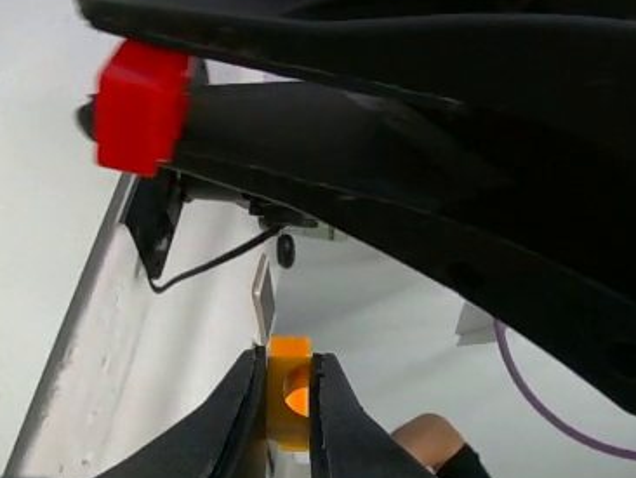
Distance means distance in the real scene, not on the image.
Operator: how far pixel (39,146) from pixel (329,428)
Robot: 313 mm
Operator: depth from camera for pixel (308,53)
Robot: 112 mm
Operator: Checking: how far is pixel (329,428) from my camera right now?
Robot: 96 mm
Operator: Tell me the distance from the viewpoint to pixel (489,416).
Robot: 1706 mm
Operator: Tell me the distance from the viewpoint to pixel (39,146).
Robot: 361 mm
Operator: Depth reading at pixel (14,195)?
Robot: 341 mm
